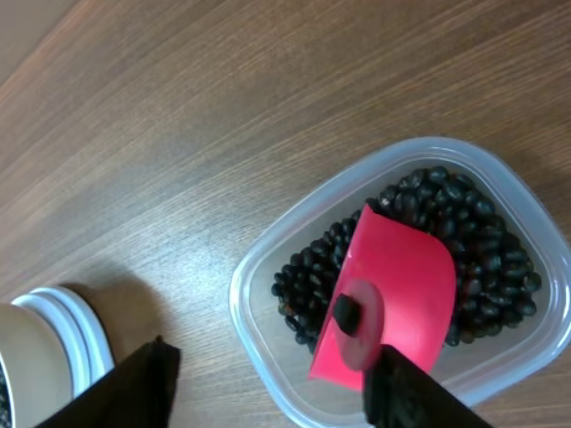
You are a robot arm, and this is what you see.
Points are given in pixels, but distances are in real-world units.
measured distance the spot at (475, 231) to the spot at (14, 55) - 489 mm
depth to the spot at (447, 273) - 197 mm
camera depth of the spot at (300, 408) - 219 mm
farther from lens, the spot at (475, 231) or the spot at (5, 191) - the spot at (5, 191)
